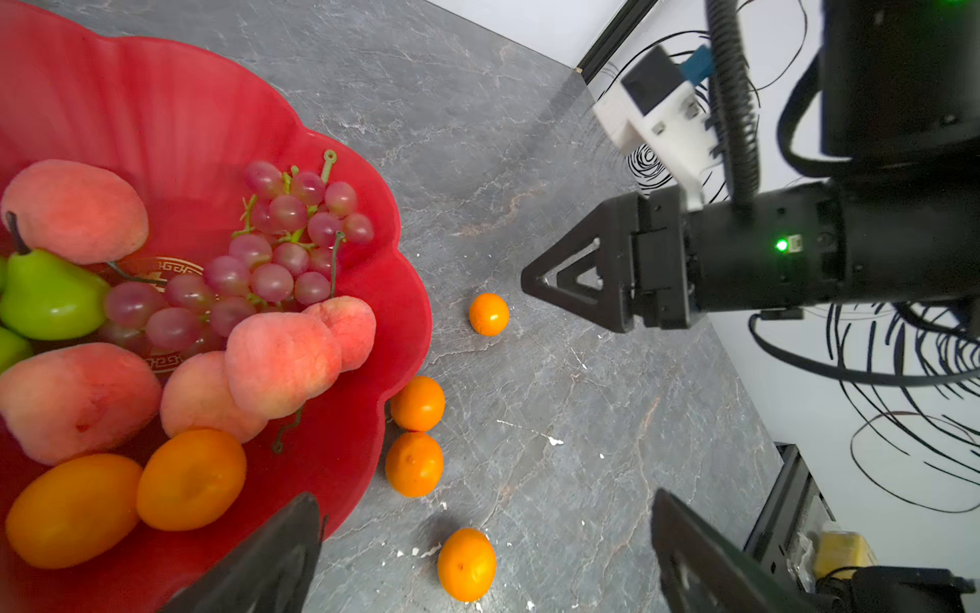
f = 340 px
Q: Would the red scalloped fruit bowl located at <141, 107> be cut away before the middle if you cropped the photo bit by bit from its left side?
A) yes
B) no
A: A) yes
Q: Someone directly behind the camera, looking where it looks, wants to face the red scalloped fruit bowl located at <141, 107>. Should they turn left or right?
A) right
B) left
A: B) left
